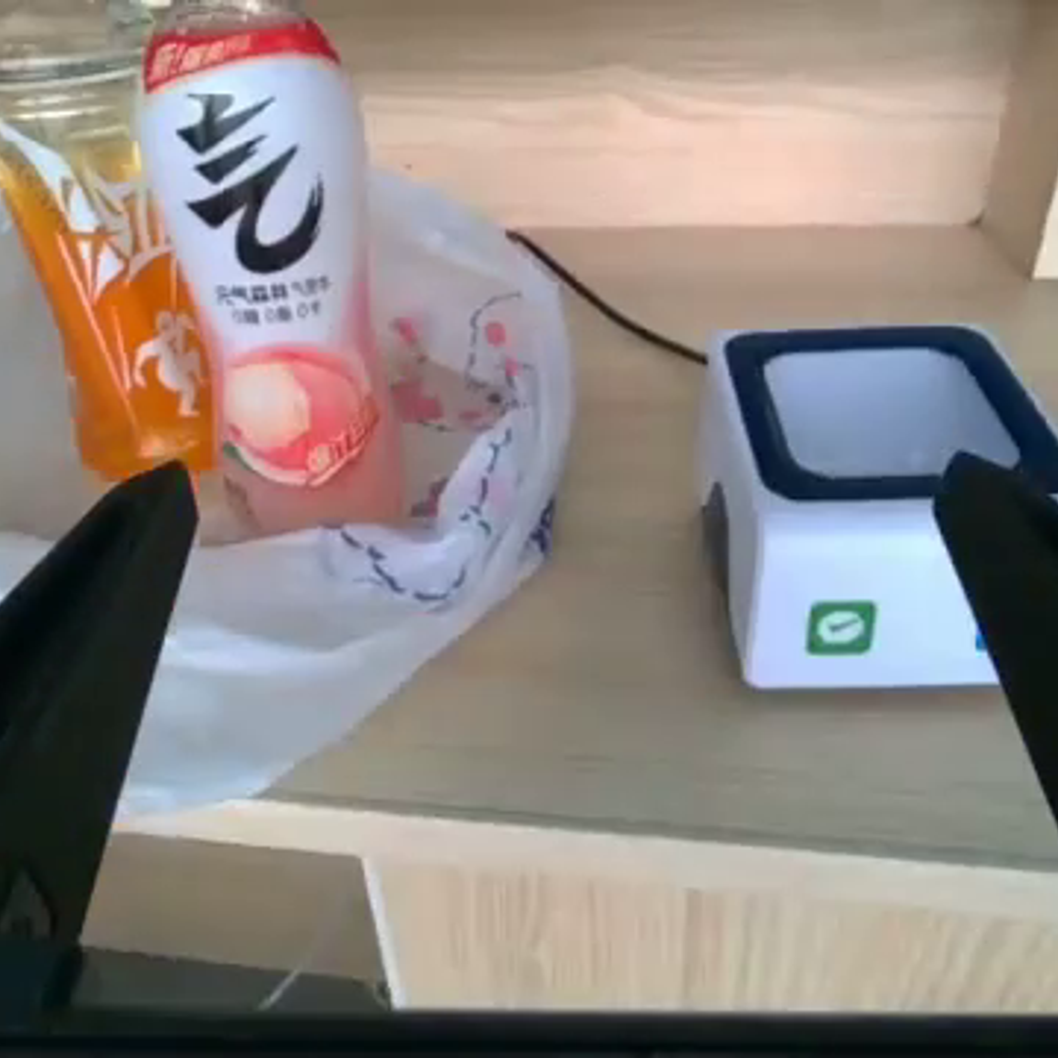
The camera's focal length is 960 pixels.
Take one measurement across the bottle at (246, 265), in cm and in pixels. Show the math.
Actual size ≈ 5.5 cm
Opposite edges: (182, 273), (366, 252)
Size in the image = √((366 − 182)² + (273 − 252)²) = 185 px
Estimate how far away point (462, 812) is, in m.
0.265
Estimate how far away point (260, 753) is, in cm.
24.7
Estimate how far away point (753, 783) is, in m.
0.269
